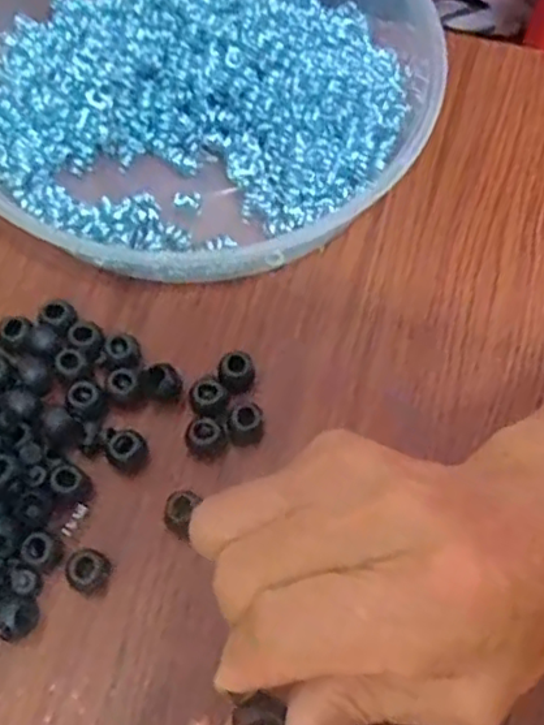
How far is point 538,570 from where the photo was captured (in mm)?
174

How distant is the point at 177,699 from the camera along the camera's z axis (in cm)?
26.6

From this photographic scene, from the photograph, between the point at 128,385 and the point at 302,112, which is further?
the point at 302,112

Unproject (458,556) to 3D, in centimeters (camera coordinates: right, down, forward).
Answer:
(4.0, 4.2, 15.7)

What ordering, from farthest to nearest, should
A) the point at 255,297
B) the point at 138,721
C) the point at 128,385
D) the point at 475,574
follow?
the point at 255,297, the point at 128,385, the point at 138,721, the point at 475,574

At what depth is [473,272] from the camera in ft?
1.106

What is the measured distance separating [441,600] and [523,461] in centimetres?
7.7

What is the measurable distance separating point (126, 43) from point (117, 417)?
6.78 inches

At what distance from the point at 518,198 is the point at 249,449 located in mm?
177

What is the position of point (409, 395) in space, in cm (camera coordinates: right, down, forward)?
(5.7, 1.4, 30.6)

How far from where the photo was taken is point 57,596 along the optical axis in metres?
0.276

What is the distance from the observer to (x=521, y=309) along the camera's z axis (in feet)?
1.078

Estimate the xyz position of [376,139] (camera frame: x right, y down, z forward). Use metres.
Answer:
(0.047, -0.099, 0.340)

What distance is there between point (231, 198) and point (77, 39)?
99 millimetres

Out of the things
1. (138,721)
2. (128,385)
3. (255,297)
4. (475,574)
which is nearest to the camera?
(475,574)

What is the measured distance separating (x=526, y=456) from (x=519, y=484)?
0.014 meters

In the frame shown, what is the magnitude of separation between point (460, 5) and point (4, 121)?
3.554 ft

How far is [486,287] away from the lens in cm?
33.4

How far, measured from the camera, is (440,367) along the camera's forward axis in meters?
0.313

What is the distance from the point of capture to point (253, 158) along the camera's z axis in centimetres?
34.9

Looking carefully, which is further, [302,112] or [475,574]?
[302,112]

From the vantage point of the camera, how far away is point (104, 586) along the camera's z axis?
0.890ft

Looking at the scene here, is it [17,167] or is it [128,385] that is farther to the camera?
[17,167]
